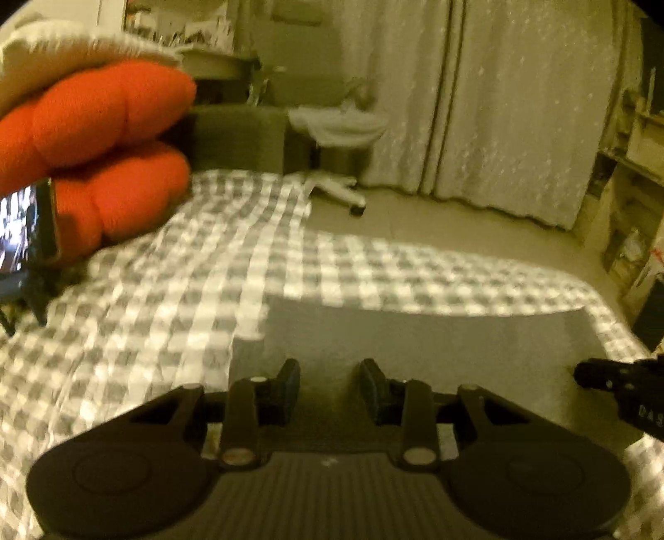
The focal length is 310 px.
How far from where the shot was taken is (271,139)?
535 millimetres

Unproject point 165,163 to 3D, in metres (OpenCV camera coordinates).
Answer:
(-0.231, -0.183, 0.373)

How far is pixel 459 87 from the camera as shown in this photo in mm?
1323

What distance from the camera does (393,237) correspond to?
1328 mm

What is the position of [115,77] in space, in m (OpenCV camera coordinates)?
(-0.254, -0.257, 0.238)

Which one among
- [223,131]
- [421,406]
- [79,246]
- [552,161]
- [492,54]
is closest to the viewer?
[421,406]

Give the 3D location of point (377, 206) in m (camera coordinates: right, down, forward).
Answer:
(0.258, -0.456, 1.589)

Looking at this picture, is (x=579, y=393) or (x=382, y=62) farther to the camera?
(x=382, y=62)

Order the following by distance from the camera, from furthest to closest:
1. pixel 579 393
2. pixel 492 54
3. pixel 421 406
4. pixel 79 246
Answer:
pixel 492 54 > pixel 79 246 > pixel 579 393 > pixel 421 406

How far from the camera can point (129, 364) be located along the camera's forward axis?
0.184 metres

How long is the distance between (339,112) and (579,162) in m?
1.677

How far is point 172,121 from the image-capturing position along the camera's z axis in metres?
0.364

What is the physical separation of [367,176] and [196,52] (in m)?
1.192

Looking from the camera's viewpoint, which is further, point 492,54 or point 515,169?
point 515,169

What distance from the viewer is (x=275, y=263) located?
0.297 meters

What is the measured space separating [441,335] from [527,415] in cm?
13.1

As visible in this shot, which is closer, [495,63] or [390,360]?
[390,360]

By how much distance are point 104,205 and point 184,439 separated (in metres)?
0.353

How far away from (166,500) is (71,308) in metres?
0.292

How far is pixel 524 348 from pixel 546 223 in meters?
2.283

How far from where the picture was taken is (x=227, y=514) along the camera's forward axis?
1.64 inches

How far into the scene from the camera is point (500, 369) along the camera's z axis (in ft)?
0.598

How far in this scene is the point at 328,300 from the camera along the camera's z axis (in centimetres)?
27.0
